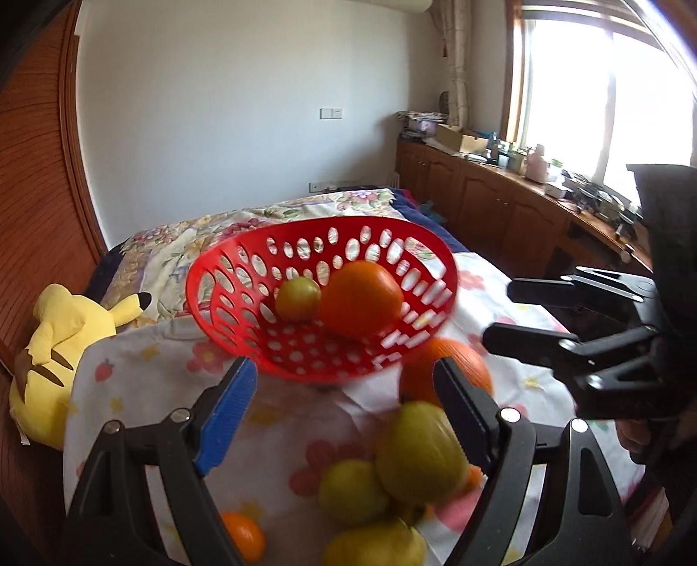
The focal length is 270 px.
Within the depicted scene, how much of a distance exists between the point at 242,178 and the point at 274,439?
195.4 centimetres

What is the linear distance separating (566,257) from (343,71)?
1887 mm

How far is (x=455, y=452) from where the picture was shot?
11.9cm

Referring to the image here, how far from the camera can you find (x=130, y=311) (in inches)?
20.68

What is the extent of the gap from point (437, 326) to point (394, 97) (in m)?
2.211

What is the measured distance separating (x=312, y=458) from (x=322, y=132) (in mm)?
2048

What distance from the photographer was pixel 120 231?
5.029 ft

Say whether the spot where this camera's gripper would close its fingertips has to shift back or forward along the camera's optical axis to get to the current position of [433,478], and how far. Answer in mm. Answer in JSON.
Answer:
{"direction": "back", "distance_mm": 19}

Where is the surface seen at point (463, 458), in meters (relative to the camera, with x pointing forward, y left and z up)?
(0.117, -0.066, -0.095)

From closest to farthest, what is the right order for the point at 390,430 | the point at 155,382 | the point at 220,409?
the point at 220,409 < the point at 390,430 < the point at 155,382

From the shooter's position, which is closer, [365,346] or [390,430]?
[390,430]

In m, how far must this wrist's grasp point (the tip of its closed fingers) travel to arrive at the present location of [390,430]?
0.059

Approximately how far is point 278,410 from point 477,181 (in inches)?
63.49

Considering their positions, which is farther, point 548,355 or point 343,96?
point 343,96

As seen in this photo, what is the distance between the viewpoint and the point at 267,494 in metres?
0.158

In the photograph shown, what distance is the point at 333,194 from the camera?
1.327 meters

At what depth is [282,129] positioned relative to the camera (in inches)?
64.41

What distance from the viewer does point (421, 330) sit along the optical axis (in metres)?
0.228

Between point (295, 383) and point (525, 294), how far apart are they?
216 mm

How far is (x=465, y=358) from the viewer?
182 mm

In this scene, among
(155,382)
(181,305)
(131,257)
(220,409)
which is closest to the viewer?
(220,409)

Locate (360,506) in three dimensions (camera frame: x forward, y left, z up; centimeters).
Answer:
(12.0, -0.9, -13.0)

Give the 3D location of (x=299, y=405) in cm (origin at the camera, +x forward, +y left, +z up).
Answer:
(22.7, 4.2, -10.8)

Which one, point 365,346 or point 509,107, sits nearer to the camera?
point 365,346

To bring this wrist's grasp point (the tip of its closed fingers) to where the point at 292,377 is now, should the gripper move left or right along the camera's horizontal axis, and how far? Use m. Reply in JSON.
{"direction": "left", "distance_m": 0.032}

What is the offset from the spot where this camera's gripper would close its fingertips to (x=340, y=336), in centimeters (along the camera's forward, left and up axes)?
(15.9, 0.6, -1.7)

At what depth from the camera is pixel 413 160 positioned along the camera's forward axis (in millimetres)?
1874
